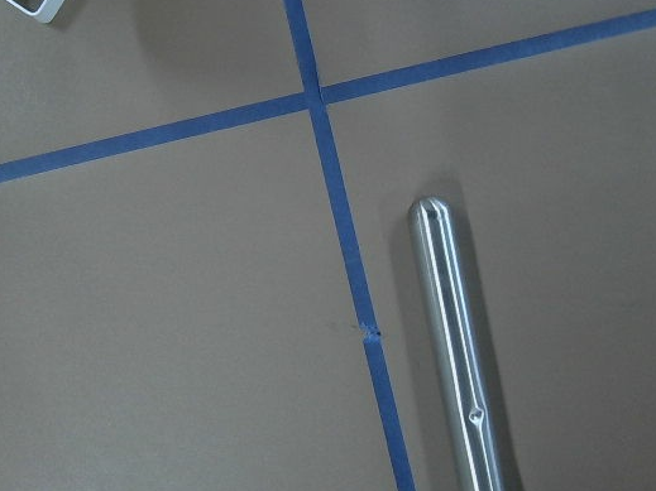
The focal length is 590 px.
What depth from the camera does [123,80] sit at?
325 millimetres

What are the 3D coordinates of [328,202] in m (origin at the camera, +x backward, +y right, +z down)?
(-0.331, 0.000, -0.024)

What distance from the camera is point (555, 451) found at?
341 millimetres

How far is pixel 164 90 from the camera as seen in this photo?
1.068ft

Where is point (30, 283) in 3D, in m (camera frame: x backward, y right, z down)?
(-0.333, -0.169, 0.022)

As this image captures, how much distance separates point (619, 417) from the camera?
0.34 meters

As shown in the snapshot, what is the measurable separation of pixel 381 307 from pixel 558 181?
0.12 m

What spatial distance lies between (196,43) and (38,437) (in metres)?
0.24

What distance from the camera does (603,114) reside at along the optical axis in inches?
12.91

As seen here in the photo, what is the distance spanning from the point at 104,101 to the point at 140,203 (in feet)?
0.20

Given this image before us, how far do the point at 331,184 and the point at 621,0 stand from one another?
7.43 inches

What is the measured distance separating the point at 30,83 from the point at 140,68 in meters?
0.06

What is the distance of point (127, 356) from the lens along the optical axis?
0.34 m

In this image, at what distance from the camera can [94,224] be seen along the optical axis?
331 millimetres

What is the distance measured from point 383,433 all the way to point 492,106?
0.640 feet

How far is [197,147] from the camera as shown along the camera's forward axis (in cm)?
32.8

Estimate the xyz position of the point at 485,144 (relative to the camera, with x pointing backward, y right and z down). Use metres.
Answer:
(-0.329, 0.088, -0.056)

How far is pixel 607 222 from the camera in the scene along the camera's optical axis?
0.33m
